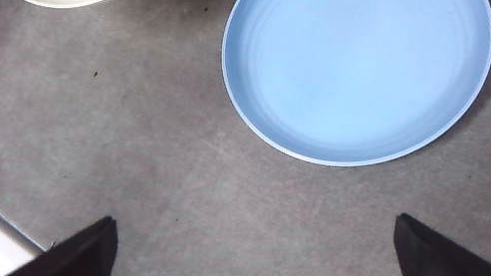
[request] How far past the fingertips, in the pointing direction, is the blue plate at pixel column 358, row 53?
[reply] 24.6 centimeters
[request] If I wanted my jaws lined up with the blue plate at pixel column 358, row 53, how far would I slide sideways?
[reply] Right 8.0 centimeters
